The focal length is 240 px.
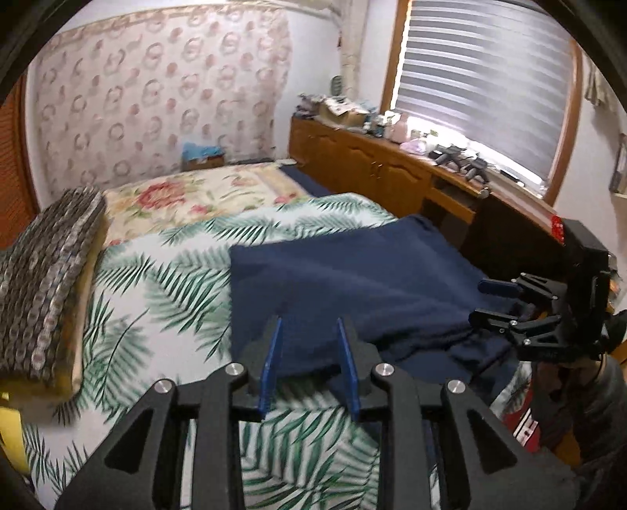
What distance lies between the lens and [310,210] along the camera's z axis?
457mm

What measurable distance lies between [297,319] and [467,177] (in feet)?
4.291

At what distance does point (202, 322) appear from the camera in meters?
0.235

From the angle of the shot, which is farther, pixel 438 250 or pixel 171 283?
pixel 438 250

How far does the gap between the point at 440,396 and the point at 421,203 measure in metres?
1.383

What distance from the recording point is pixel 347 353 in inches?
3.52

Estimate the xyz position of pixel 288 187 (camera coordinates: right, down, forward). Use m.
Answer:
(-0.122, -0.380, 1.216)

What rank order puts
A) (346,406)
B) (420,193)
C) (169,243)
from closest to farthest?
(346,406) → (169,243) → (420,193)

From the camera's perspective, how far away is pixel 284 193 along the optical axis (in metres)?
1.145

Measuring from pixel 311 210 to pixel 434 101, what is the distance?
1.664 meters

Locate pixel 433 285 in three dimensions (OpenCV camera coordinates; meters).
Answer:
(0.170, 0.034, 0.306)

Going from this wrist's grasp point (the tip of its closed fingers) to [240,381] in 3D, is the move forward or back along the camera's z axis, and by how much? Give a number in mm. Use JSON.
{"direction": "back", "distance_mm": 59}

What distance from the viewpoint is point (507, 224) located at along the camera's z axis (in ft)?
1.890

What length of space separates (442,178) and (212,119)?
177.9 cm

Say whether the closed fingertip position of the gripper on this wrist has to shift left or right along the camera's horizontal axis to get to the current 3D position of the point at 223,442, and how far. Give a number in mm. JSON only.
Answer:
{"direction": "left", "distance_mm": 22}

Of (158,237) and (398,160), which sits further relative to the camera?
(398,160)

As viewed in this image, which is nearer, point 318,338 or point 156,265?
point 318,338

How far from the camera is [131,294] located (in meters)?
0.240

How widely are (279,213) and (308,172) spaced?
71.45 inches

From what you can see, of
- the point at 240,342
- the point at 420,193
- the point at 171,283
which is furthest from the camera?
the point at 420,193

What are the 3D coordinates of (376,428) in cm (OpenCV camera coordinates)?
(5.6, 14.6, 16.8)

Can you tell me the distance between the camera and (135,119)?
1.238 metres

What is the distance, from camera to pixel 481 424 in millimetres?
46

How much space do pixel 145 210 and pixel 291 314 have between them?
3.352 feet

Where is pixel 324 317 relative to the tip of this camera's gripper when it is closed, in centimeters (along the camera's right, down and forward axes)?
(1.3, 2.1, 10.1)

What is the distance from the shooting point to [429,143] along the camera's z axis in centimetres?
135.6

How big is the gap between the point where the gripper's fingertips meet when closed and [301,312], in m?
0.107
